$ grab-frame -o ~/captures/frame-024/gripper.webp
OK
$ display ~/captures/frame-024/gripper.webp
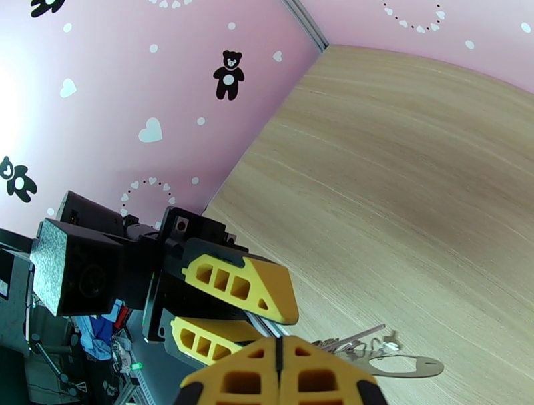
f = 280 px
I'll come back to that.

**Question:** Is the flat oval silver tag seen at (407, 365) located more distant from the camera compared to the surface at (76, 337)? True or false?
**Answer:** False.

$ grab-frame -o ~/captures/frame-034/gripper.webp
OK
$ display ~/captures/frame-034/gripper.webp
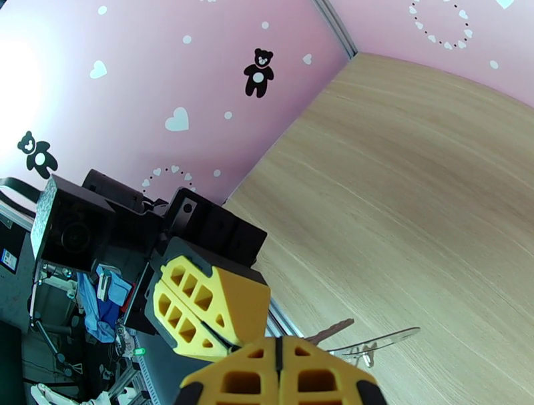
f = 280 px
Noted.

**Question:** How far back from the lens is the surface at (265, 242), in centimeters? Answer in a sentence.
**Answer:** The camera sees the surface at (265, 242) at a depth of 64.1 cm.

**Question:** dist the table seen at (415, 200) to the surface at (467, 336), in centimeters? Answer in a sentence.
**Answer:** The estimated distance from the surface at (467, 336) to the table seen at (415, 200) is 27.1 cm.

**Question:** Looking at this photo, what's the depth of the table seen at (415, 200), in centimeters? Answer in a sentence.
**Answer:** The range from the camera to the table seen at (415, 200) is 48.4 cm.

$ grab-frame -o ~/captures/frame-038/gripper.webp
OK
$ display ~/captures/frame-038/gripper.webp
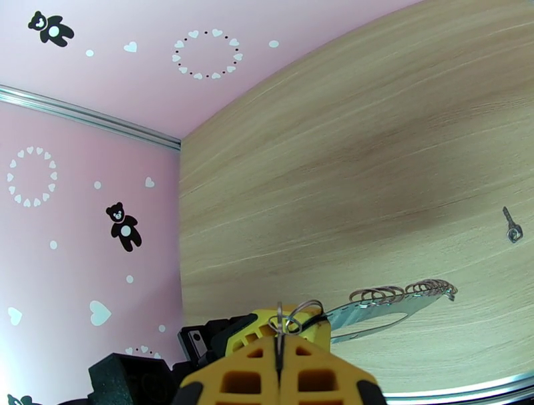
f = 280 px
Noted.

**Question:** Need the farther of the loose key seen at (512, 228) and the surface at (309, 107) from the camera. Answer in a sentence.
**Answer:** In terms of distance to the camera, between the loose key seen at (512, 228) and the surface at (309, 107) the larger belongs to the surface at (309, 107).

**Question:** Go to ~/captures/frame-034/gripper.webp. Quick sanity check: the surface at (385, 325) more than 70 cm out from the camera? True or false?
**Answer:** False.

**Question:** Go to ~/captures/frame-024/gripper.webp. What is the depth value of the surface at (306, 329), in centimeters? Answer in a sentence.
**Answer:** The surface at (306, 329) appears at a camera distance of 47.2 cm.

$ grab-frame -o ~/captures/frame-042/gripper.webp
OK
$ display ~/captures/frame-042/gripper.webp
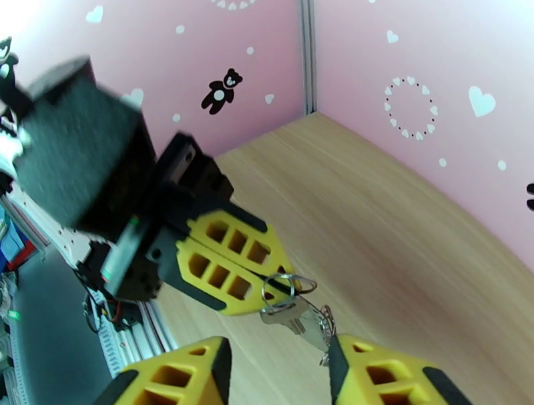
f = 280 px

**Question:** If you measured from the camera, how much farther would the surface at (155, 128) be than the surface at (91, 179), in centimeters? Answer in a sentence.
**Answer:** From the camera, the surface at (155, 128) is more distant than the surface at (91, 179) by 61.9 cm.

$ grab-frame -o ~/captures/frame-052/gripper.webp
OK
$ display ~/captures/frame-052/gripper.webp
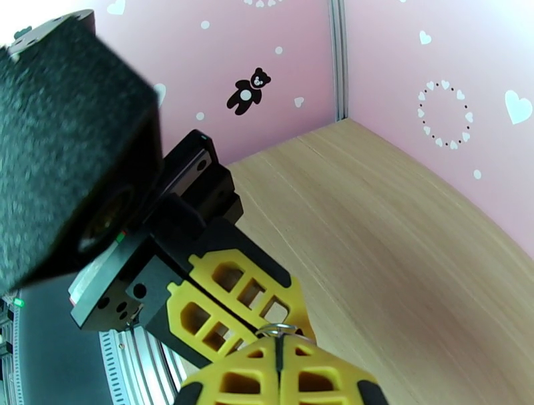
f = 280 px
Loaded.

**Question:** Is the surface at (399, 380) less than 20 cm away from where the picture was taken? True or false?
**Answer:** False.

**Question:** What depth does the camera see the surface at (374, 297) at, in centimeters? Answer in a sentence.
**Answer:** The surface at (374, 297) is at a depth of 43.8 cm.

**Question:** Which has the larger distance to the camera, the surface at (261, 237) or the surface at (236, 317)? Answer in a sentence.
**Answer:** Looking at the surface at (261, 237) and the surface at (236, 317), the one further back is the surface at (261, 237).

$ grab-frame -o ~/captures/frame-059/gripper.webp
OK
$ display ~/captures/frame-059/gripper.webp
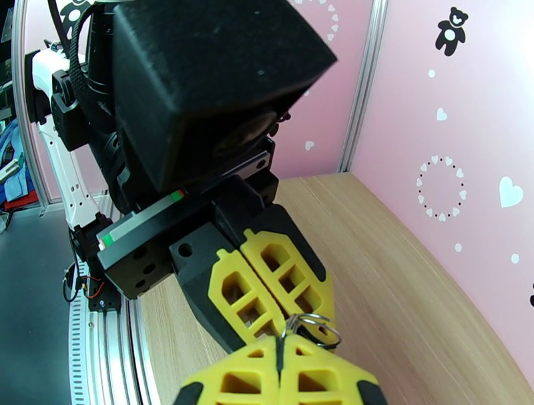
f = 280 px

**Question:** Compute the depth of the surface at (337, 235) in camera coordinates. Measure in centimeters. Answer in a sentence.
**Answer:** The depth at the surface at (337, 235) is 68.2 cm.

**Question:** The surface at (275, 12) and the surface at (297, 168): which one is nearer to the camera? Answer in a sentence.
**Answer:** Between the surface at (275, 12) and the surface at (297, 168), the lens is nearest to the surface at (275, 12).

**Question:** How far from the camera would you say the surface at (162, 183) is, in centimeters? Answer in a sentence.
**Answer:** Measured from the camera, the surface at (162, 183) is 6.1 cm away.

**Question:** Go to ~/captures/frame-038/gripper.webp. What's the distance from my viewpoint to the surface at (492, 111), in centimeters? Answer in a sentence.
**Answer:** The estimated depth of the surface at (492, 111) from the camera is 30.9 cm.

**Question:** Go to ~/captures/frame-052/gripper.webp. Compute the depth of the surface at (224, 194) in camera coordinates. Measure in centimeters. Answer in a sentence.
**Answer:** The depth at the surface at (224, 194) is 14.5 cm.

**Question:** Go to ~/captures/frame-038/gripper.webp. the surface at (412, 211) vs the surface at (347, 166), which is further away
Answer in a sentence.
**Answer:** From the camera's viewpoint, the farther of the surface at (412, 211) and the surface at (347, 166) is the surface at (347, 166).

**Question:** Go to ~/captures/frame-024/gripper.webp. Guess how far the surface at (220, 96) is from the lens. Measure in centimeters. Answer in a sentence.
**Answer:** As far as I can tell, the surface at (220, 96) is 71.3 cm from the camera.

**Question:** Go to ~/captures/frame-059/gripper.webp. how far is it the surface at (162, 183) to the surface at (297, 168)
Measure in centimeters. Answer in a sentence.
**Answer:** The distance from the surface at (162, 183) to the surface at (297, 168) is 88.2 cm.

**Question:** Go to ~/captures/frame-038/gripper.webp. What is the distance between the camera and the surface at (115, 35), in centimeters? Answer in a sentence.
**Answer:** The distance between the lens and the surface at (115, 35) is 45.0 cm.

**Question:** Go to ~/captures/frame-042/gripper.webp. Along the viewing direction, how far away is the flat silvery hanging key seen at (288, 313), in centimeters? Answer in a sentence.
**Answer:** Looking through the camera, the flat silvery hanging key seen at (288, 313) is about 14.4 cm away.

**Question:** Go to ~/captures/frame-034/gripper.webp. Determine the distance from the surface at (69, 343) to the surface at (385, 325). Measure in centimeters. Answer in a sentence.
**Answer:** The actual distance between the surface at (69, 343) and the surface at (385, 325) is close to 310.1 cm.

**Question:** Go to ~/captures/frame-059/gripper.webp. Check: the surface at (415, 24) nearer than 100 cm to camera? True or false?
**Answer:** True.

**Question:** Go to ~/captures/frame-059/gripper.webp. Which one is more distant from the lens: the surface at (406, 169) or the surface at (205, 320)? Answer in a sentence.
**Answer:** For the surface at (406, 169) versus the surface at (205, 320), the deeper object is the surface at (406, 169).

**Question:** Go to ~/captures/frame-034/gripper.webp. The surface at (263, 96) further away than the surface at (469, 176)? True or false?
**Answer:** True.

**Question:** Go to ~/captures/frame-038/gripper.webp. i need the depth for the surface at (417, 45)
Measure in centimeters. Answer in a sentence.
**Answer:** The surface at (417, 45) sits 40.3 cm from the camera.

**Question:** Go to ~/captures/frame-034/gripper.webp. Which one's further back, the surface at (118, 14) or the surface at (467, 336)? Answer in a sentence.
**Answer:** Of the two, the surface at (118, 14) and the surface at (467, 336), the farther is the surface at (118, 14).

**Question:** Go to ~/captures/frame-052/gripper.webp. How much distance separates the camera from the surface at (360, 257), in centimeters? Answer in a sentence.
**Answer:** The distance from the camera to the surface at (360, 257) is 49.8 cm.

